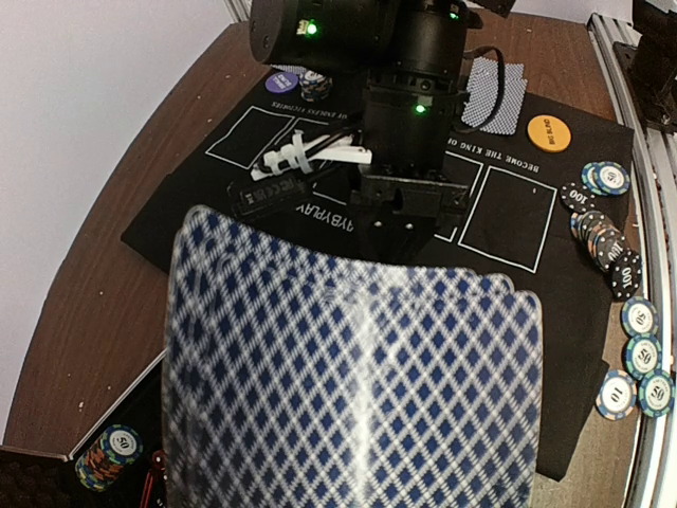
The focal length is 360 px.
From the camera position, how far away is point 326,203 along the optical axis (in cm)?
34.0

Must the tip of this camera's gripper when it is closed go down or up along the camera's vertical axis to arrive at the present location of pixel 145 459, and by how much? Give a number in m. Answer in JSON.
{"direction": "down", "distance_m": 0.120}

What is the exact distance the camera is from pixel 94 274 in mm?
382

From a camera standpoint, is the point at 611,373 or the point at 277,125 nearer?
the point at 611,373

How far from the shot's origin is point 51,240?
396 mm

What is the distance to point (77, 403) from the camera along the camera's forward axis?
1.002ft

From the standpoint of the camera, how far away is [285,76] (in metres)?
0.447

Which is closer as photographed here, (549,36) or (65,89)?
(65,89)

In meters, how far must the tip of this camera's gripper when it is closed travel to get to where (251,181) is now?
0.166

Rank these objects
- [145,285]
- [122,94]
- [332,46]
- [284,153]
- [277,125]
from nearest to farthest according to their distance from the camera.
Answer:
[332,46] < [284,153] < [145,285] < [277,125] < [122,94]

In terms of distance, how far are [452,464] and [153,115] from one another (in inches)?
25.74

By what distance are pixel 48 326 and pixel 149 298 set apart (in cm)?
21.0

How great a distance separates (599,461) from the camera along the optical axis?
19.3 cm

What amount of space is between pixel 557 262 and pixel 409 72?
19.9cm

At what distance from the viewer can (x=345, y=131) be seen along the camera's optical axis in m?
0.211

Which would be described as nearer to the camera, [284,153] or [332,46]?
[332,46]

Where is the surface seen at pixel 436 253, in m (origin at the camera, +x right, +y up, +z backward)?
(0.073, 0.009, -0.294)

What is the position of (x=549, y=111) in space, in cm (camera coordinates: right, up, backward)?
(22.3, 16.9, -32.9)

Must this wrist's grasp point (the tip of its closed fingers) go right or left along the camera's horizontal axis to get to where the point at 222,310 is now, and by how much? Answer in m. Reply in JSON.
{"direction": "left", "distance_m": 0.020}

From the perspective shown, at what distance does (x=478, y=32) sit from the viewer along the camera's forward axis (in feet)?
1.435

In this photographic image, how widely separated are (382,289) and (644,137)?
44.8cm

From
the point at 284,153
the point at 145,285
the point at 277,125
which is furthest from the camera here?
the point at 277,125

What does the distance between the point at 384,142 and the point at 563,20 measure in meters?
0.533

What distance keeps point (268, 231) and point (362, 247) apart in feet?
0.429

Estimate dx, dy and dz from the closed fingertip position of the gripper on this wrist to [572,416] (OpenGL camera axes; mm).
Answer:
(158, -56, -110)

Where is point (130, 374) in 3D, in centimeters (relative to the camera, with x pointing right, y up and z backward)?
(-22.5, -11.3, -30.8)

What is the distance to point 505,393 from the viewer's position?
0.176ft
